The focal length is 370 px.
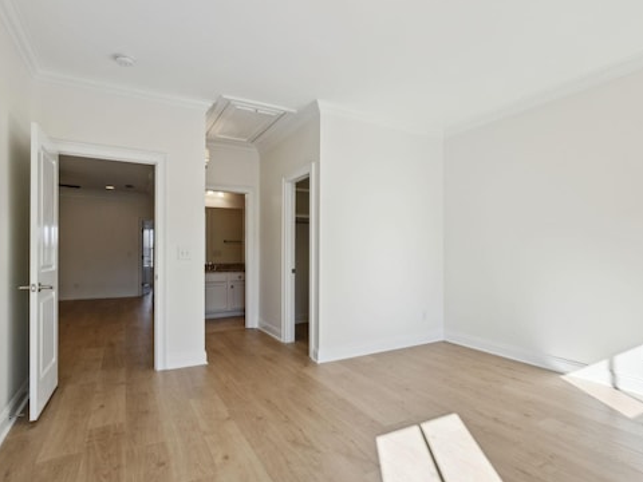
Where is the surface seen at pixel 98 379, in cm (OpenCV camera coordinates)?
(-200, 126, 350)

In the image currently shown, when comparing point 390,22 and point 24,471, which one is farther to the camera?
point 390,22

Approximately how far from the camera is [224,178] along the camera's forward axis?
553 centimetres

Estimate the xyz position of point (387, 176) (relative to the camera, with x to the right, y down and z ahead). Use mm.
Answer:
(797, -757, 4355)

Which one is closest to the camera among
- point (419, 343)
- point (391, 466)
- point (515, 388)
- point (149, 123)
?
point (391, 466)

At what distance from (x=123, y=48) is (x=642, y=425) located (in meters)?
4.56

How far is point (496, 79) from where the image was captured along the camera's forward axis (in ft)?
10.7

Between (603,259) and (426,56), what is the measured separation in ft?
7.52

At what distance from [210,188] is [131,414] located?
333 centimetres

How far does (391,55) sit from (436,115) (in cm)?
151

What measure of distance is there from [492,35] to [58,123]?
363 centimetres

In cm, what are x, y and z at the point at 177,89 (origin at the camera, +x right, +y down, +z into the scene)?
(-132, -141, 368)

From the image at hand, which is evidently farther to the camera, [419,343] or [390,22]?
[419,343]

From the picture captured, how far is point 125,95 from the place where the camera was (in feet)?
12.2

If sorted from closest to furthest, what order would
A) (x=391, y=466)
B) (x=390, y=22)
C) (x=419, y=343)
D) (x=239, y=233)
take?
(x=391, y=466)
(x=390, y=22)
(x=419, y=343)
(x=239, y=233)

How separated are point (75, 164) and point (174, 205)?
13.0 feet

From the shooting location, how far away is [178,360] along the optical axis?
12.6 ft

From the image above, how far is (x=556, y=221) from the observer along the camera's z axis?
11.3 feet

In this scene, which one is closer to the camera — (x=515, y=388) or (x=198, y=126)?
(x=515, y=388)

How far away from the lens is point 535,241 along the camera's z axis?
362cm

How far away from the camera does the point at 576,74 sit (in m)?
3.11

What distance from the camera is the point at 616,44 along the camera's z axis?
2.66m

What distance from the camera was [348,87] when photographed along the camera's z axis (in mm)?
3534
